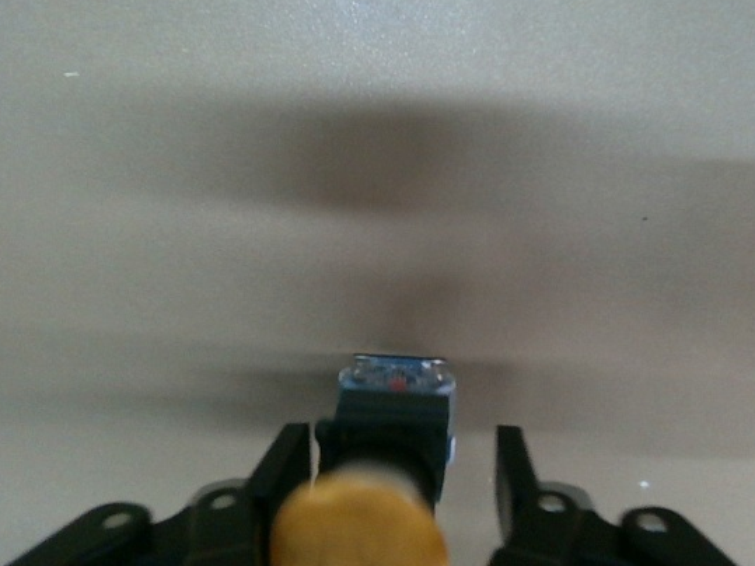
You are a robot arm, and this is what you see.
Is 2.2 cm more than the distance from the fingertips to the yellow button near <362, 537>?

No.

